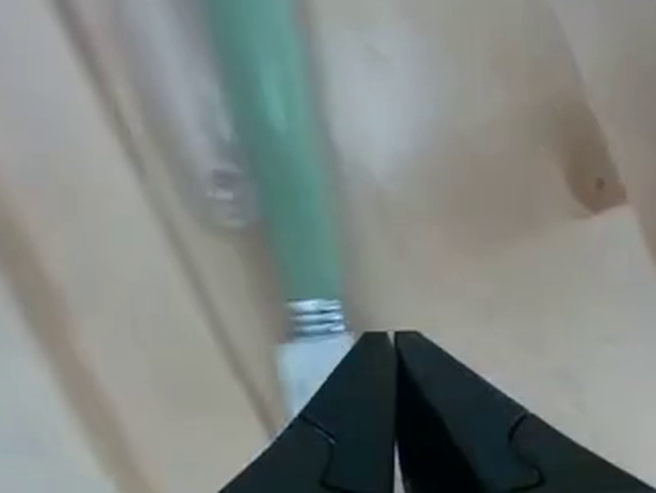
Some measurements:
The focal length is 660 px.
pixel [544, 254] depth estimate (m) = 0.125
pixel [317, 369] ↔ pixel [550, 35] distance (m) = 0.078
pixel [215, 473] to pixel [558, 154] dist (m) = 0.103
Euclidean distance pixel [323, 48] to pixel [452, 1] (m) = 0.025
pixel [550, 35] camera depth (m) = 0.116
